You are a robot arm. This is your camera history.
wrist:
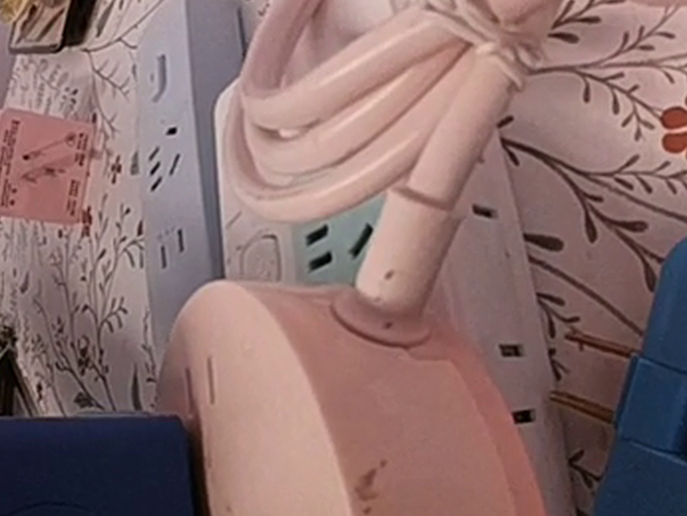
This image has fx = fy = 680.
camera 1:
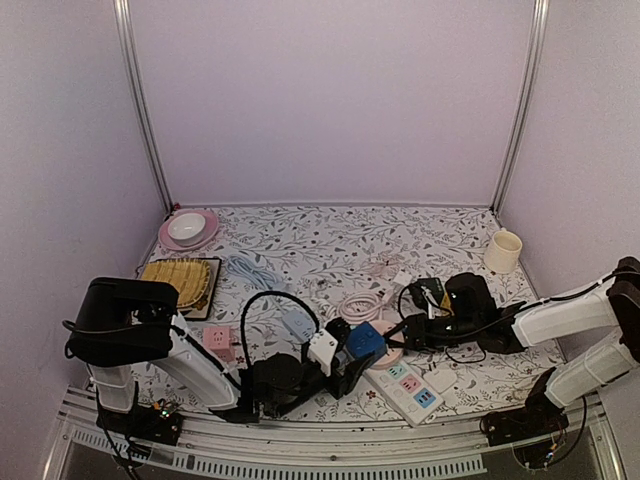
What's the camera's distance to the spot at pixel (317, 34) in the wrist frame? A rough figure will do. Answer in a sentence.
It's 156 millimetres away.
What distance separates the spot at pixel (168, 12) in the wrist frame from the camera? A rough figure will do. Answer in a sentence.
Its depth is about 246 millimetres.
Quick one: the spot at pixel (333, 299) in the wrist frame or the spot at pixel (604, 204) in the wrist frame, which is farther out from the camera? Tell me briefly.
Farther: the spot at pixel (604, 204) in the wrist frame
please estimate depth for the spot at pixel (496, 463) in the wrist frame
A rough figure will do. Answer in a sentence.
I'd say 79 millimetres.
